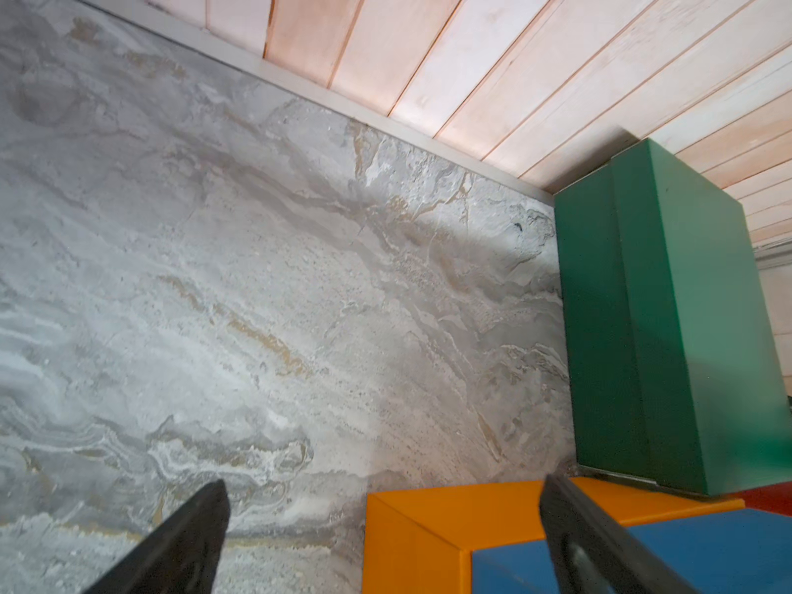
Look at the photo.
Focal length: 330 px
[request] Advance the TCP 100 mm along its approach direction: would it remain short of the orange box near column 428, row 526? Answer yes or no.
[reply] no
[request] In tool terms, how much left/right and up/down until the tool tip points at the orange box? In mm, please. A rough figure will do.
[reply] Centering the claw on the orange box means moving it 25 mm to the right and 113 mm down.
